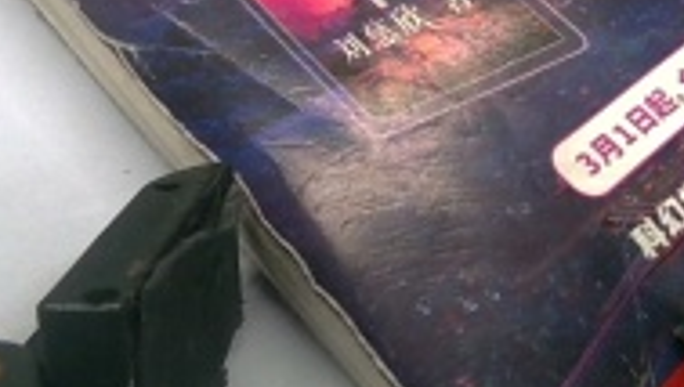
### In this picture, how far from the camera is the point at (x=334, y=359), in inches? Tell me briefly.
The distance from the camera to the point at (x=334, y=359) is 4.2 inches.

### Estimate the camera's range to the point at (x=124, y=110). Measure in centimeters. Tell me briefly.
In this image, the depth of the point at (x=124, y=110) is roughly 12.1 centimeters.

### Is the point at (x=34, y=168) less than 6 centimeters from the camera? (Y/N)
N

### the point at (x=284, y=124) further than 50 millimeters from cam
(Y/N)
Y

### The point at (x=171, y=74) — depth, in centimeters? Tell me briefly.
The point at (x=171, y=74) has a depth from the camera of 11.6 centimeters.

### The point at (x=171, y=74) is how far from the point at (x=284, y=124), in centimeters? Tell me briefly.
A string stretched from the point at (x=284, y=124) to the point at (x=171, y=74) would measure 1.8 centimeters.

